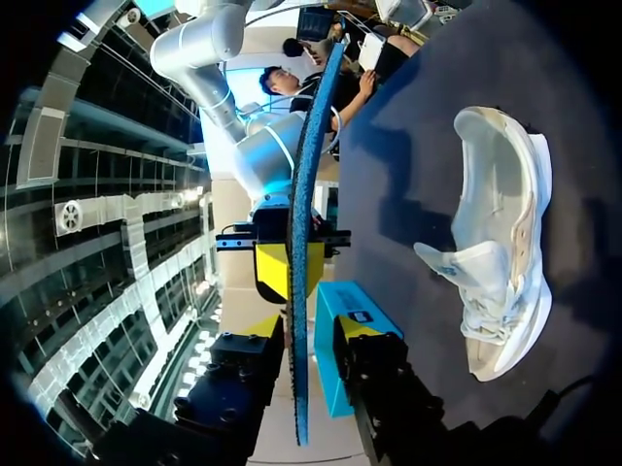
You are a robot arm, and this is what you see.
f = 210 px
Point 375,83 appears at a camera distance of 824 millimetres.
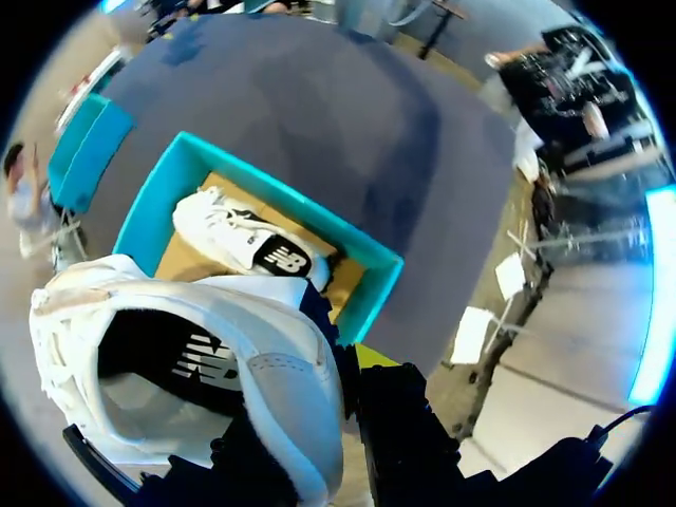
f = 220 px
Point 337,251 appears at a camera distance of 387 millimetres.
